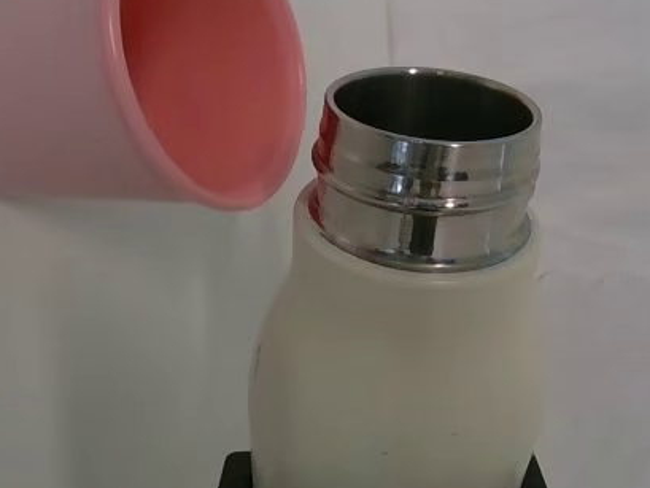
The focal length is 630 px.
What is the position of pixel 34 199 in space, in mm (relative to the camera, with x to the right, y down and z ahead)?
(-88, -13, 193)

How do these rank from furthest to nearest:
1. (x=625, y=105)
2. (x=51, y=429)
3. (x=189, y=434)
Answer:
(x=625, y=105)
(x=189, y=434)
(x=51, y=429)

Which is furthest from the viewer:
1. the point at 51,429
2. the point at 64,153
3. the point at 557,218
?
the point at 557,218

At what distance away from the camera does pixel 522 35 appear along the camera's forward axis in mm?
393

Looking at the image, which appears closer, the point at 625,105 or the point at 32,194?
the point at 32,194

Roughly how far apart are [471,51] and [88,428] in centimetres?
32.7

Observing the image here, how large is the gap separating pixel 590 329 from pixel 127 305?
0.936ft

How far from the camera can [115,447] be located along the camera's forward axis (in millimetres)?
215

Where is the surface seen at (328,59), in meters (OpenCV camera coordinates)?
(0.002, -0.105, 0.361)

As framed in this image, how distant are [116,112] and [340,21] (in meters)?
0.284

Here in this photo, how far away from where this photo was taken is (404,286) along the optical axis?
0.109m

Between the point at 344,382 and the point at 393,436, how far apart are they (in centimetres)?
1.5

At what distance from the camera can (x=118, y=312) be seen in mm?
219

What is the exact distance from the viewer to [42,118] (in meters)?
0.132

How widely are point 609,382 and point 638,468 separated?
5.5 centimetres

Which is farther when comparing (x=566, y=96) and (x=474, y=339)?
(x=566, y=96)

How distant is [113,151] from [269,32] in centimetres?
6.1

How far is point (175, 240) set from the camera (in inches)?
9.69

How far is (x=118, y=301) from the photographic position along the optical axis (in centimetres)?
22.0

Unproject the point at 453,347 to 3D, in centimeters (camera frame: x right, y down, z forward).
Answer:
(2.4, 1.9, 11.5)

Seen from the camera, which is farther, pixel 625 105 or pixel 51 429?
pixel 625 105

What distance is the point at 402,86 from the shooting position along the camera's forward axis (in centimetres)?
13.7

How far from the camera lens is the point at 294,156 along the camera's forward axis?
0.166 m
